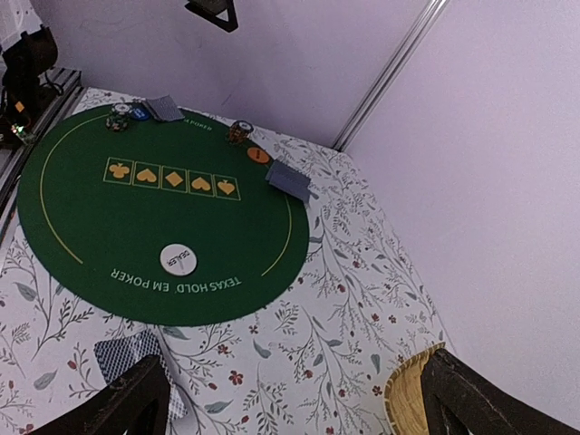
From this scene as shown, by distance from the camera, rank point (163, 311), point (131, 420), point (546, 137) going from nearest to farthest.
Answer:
point (131, 420), point (163, 311), point (546, 137)

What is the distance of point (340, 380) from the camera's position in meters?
0.358

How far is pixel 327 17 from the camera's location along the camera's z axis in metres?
0.614

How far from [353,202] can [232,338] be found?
446 mm

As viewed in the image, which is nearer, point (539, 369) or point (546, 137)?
point (539, 369)

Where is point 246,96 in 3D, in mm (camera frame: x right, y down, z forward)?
(-113, -297, 728)

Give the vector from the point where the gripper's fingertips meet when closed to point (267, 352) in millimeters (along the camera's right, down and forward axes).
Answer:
(-30, 111, 251)

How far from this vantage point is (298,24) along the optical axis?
24.15 inches

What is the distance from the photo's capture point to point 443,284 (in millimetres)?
556

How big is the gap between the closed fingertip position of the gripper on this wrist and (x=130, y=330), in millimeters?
264

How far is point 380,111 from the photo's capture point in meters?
0.779

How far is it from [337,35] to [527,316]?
714 millimetres

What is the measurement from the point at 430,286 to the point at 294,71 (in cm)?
58.7

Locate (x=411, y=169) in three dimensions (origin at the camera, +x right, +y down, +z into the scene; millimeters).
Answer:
(276, -105, 668)

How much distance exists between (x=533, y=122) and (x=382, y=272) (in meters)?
0.404

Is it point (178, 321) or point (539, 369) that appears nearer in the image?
point (178, 321)

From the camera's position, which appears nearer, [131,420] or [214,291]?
[131,420]

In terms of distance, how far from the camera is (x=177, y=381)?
0.887ft

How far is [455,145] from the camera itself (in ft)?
1.874

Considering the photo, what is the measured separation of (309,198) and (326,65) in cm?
36.7

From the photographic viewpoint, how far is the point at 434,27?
2.044 feet

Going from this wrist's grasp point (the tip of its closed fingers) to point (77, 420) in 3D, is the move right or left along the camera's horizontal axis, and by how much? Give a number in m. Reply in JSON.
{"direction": "left", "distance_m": 0.053}

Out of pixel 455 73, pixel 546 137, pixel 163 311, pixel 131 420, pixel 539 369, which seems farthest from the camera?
pixel 455 73

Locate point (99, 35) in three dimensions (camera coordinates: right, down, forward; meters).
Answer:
(-0.421, -0.394, 0.507)

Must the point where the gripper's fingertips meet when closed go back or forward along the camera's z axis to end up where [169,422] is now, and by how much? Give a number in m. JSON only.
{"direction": "forward", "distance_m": 0.143}

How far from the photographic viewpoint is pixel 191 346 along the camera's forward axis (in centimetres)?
30.6

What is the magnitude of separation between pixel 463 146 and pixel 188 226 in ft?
1.760
